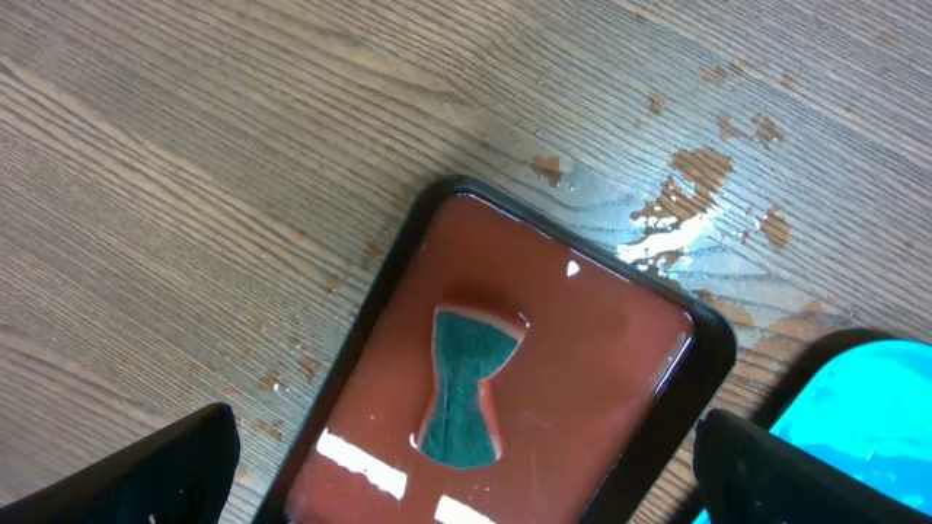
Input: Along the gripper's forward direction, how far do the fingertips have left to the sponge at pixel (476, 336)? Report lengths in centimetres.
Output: Roughly 14.8 cm.
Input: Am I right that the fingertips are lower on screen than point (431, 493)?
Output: No.
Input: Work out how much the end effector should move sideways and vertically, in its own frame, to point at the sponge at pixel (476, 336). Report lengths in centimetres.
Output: 0.5 cm right, then 8.1 cm down.
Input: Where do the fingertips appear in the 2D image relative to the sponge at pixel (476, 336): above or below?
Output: Below.
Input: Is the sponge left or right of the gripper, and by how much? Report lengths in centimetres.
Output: 0.5 cm right.
